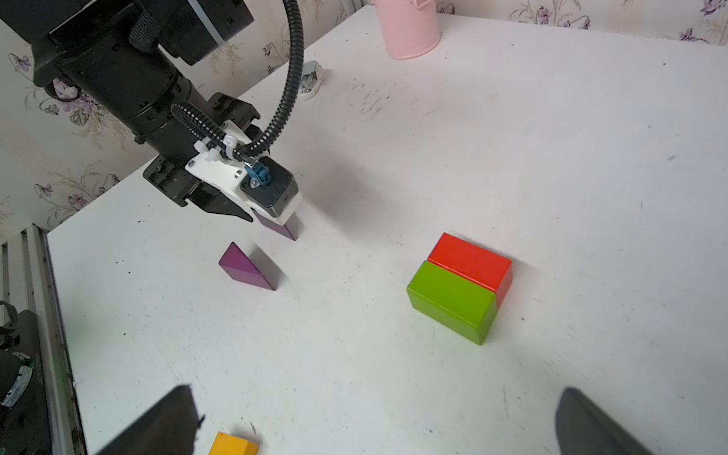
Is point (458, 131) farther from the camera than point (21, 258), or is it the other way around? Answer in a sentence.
Depth comparison of point (458, 131) and point (21, 258): the farther is point (21, 258).

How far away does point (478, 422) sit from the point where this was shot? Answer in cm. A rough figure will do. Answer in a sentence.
Point (478, 422) is at a depth of 25 cm.

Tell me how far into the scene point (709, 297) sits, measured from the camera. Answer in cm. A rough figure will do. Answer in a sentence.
Point (709, 297) lies at roughly 25 cm from the camera.

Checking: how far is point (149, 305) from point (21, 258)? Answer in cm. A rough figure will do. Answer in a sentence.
The real-world distance between point (149, 305) and point (21, 258) is approximately 30 cm.

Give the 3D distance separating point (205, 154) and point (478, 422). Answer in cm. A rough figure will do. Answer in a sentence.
In the real scene, point (205, 154) and point (478, 422) are separated by 27 cm, point to point.

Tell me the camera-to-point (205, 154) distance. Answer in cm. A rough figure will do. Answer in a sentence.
The range from the camera to point (205, 154) is 28 cm.

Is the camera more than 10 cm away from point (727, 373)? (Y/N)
Y.

